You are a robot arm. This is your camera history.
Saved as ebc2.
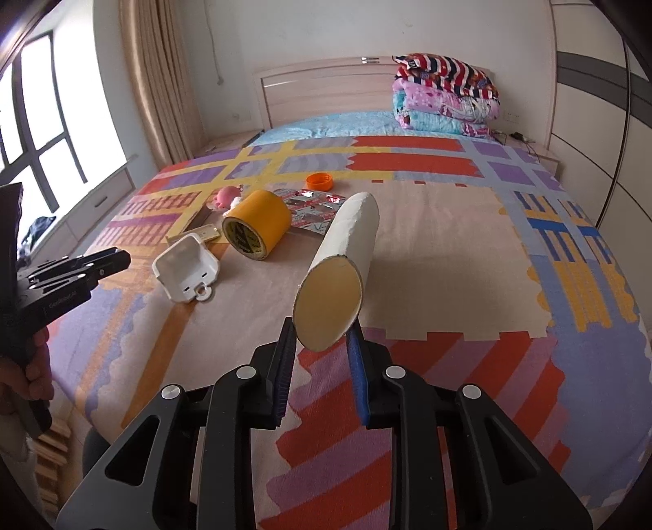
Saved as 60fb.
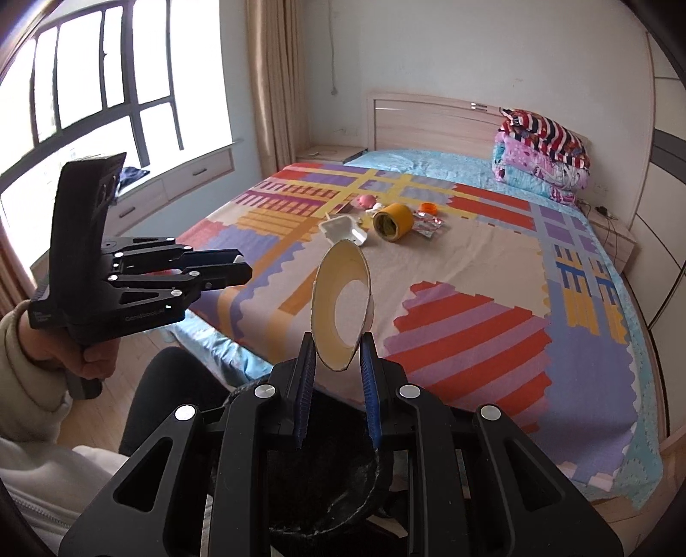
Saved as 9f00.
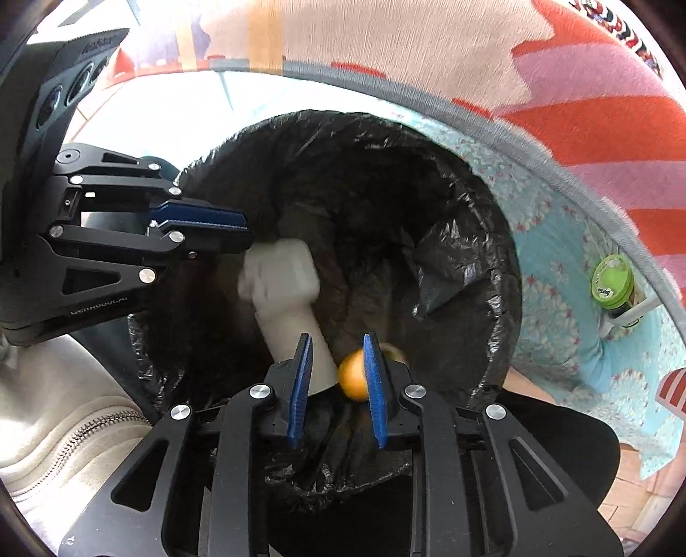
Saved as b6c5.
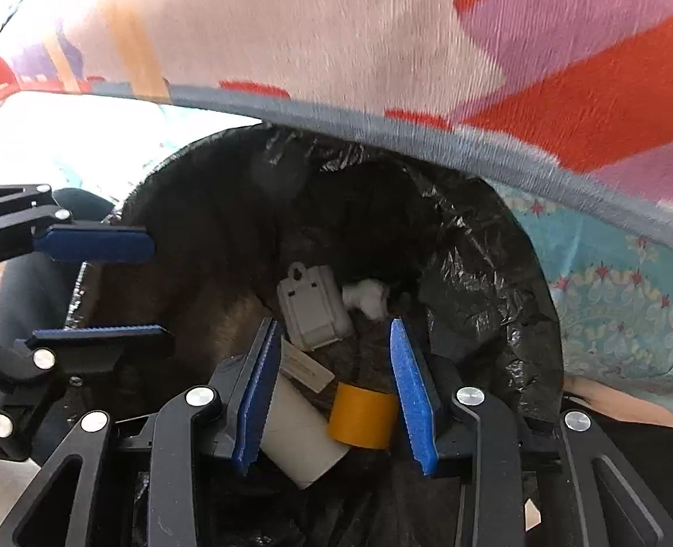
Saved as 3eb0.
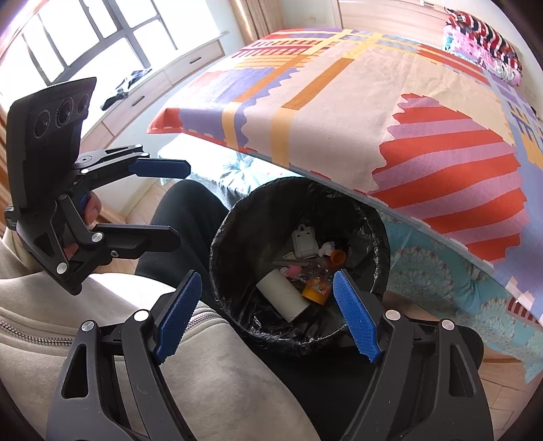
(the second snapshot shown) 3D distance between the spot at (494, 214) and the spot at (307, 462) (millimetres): 542
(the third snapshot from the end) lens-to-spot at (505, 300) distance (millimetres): 105
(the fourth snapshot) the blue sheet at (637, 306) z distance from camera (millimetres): 217
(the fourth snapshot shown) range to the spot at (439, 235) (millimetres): 138
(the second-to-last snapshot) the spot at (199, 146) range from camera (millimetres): 161
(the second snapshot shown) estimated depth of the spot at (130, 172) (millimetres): 1160
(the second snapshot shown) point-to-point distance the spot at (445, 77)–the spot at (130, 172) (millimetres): 2240
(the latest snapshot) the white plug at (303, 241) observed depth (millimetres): 389
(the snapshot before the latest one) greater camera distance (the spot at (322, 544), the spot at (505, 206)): spot at (322, 544)
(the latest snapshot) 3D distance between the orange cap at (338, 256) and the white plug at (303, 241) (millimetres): 76
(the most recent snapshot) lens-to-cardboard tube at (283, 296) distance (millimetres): 365
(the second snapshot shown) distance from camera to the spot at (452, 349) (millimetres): 230
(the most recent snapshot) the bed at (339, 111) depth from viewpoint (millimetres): 189
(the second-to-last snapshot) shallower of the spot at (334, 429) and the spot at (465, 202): spot at (465, 202)
